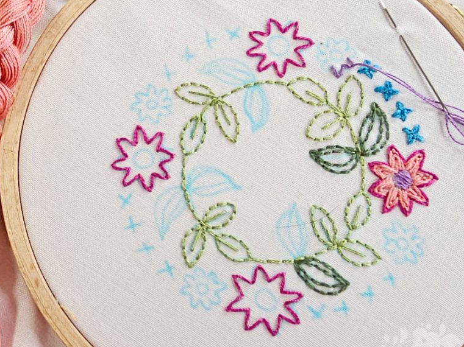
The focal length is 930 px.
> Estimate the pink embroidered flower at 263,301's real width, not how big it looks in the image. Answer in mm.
21mm
